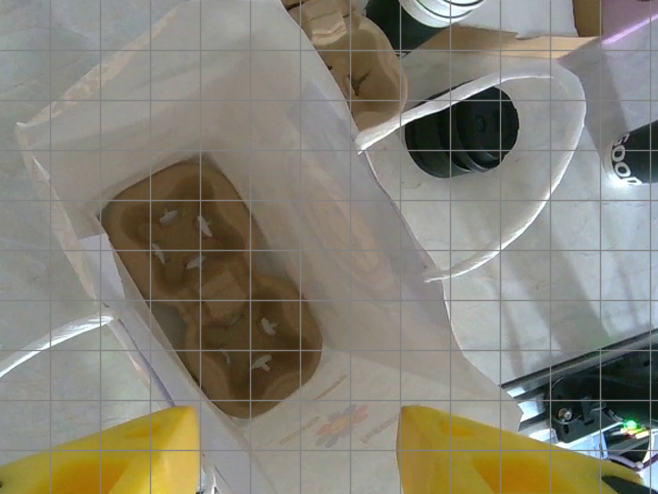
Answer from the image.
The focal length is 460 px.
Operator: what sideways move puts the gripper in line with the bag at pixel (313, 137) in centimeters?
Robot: Right 1 centimeter.
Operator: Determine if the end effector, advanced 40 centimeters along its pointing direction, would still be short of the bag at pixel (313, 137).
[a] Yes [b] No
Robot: b
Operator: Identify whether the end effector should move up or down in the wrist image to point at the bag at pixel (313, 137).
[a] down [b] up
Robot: b
